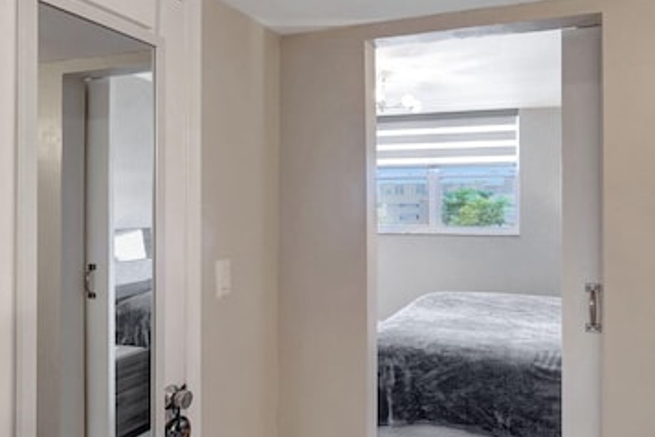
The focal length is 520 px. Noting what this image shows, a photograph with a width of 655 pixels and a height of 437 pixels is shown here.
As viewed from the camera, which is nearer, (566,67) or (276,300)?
(566,67)

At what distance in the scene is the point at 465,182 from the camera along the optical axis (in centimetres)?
505

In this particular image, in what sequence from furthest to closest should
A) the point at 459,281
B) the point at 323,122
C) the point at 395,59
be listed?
the point at 459,281 → the point at 395,59 → the point at 323,122

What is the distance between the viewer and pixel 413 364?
2.93 meters

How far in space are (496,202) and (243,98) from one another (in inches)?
141

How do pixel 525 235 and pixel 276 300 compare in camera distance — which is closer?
pixel 276 300

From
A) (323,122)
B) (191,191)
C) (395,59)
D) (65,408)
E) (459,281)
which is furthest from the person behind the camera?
(459,281)

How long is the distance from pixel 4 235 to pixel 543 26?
171 centimetres

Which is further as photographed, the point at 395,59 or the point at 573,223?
the point at 395,59

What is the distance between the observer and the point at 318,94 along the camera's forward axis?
2.09 meters

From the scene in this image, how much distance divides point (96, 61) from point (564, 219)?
154 cm

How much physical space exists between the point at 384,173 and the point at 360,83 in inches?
134

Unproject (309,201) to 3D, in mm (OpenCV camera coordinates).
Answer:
(-64, -71, 2113)

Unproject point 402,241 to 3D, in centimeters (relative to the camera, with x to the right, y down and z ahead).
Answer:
(78, 23, 524)

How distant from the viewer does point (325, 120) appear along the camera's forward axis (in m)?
2.08

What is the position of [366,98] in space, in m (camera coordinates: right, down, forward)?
(0.16, -0.46, 2.01)

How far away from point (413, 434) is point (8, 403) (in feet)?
7.42

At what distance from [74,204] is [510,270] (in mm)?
4202

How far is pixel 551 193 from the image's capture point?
15.2 feet

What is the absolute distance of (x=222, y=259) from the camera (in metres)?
1.84

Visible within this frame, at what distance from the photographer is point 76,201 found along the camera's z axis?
1324mm

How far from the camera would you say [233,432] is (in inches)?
75.0

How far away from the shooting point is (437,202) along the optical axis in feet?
16.8
